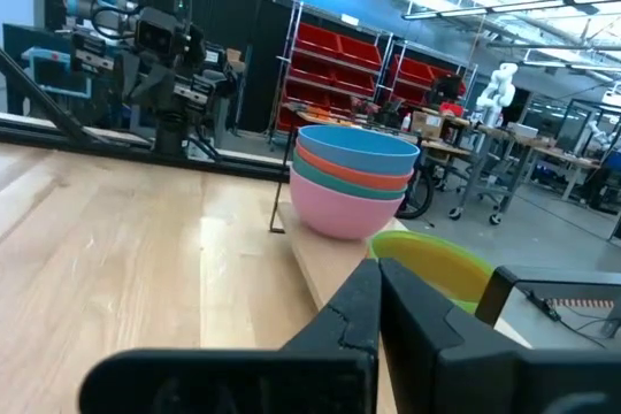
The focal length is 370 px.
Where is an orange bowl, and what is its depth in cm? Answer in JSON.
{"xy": [376, 182], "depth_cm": 40.3}
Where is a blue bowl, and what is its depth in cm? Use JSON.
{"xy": [374, 156], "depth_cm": 38.9}
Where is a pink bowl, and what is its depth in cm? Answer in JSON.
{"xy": [349, 217], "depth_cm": 42.1}
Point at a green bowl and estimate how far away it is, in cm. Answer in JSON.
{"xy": [305, 168], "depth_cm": 42.0}
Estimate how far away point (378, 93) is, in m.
4.908
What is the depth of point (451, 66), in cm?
525.7
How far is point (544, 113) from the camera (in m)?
5.522
